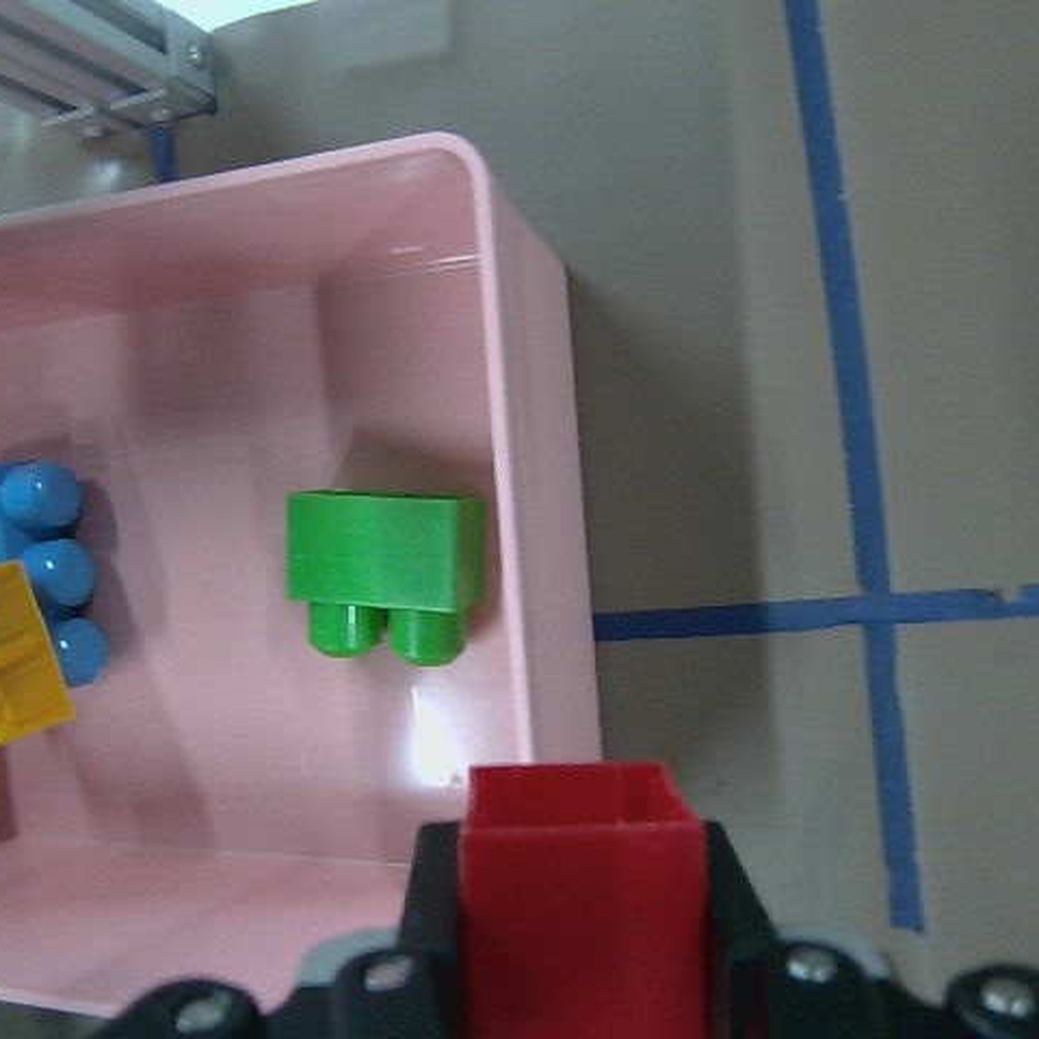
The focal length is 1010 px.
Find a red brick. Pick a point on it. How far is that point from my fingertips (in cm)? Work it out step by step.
Where the fingertips would meet: at (569, 882), depth ≈ 16.0 cm
Red brick: at (579, 875), depth ≈ 13.0 cm
Ahead = object depth - fingertip depth = 13.0 - 16.0 = -3.0 cm
Right of the fingertips ≈ -0.1 cm
Down from the fingertips ≈ -1.2 cm
Straight-line distance = √(ahead² + right² + down²) = √((-3.0)² + (-0.1)² + (-1.2)²) = 3.2 cm
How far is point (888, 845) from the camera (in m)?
0.324
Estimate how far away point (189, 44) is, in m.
0.368
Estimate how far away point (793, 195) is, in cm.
32.0
